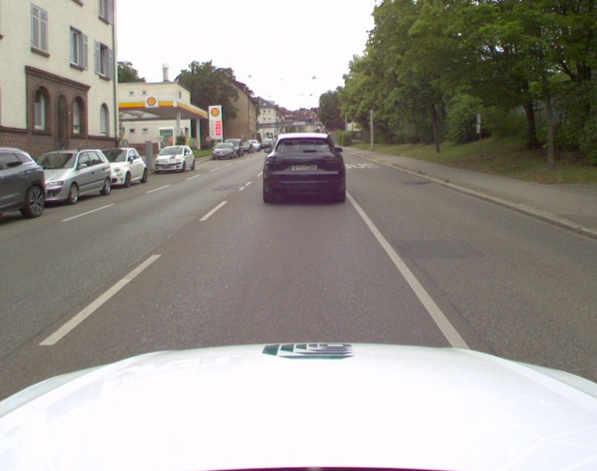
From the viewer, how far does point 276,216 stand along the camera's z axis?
10.8m

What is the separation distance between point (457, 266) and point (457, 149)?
80.6 ft

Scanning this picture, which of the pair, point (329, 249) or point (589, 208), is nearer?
point (329, 249)

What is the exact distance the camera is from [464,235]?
8.52 m

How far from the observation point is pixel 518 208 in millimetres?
10832

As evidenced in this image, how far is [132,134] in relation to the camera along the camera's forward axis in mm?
76236

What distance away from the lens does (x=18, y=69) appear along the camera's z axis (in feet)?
63.7

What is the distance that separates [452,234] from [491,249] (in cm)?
120

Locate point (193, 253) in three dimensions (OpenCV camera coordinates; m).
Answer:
(-1.40, 0.21, 7.44)

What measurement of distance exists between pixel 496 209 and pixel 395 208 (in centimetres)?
205

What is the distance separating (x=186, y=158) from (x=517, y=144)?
1701cm

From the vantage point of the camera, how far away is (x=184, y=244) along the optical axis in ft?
26.7

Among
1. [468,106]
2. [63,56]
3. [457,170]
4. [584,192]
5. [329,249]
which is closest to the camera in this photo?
[329,249]

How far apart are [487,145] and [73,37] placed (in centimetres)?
2124

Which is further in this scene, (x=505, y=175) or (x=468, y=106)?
(x=468, y=106)

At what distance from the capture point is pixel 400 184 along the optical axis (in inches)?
677

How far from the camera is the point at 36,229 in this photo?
10.5 metres

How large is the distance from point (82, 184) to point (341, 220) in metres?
8.70

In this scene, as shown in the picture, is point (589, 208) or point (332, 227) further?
point (589, 208)

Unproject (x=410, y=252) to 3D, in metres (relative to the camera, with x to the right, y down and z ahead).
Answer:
(1.50, 0.19, 7.43)

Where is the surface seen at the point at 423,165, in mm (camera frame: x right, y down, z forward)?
(5718, -3173, 24615)

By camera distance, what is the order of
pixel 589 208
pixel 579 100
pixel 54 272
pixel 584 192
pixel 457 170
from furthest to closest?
pixel 457 170
pixel 579 100
pixel 584 192
pixel 589 208
pixel 54 272

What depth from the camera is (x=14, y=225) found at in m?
11.5
